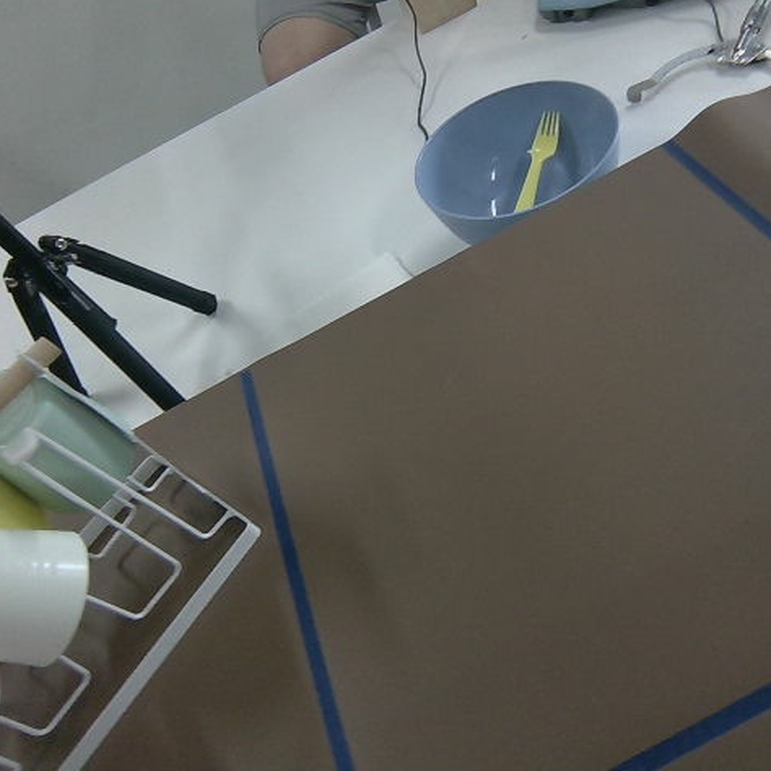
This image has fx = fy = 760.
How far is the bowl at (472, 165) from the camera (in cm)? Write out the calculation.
Physical size ≈ 19.2 cm
Edge pixels: (426, 202), (607, 99)
Size in the image = √((607 − 426)² + (202 − 99)²) = 208 px
Distance = focal length × physical size / size in the image = 760 × 19.2 / 208 = 70.2 cm
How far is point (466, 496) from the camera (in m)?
0.484
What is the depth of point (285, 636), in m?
0.466
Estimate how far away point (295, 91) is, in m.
1.105
